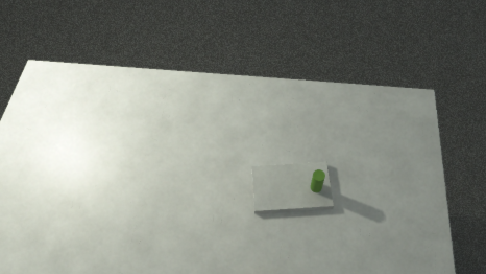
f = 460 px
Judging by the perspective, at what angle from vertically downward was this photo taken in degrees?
30 deg.
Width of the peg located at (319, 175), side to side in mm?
23 mm.
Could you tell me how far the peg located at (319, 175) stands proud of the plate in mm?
55 mm.
